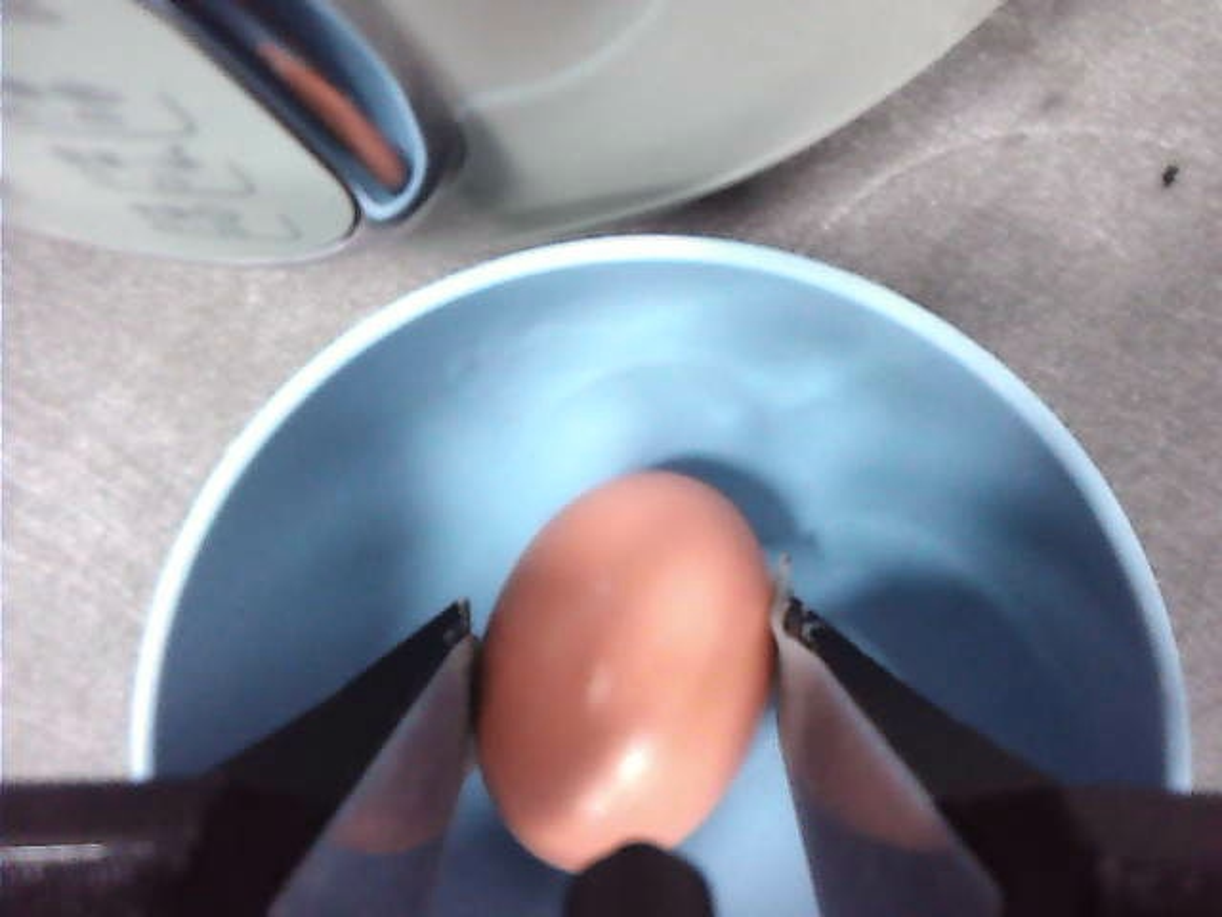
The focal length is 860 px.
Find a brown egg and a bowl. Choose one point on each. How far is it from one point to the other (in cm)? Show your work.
Brown egg: at (625, 673), depth ≈ 11.0 cm
Bowl: at (944, 520), depth ≈ 12.2 cm
Difference in the image plane ≈ 4.9 cm
Depth difference = 12.2 − 11.0 = 1.2 cm
Distance = √(difference in the image plane² + depth difference²) = √(4.9² + 1.2²) = 5.0 cm
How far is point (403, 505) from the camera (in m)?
0.130
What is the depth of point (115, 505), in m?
0.162
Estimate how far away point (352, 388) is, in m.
0.106
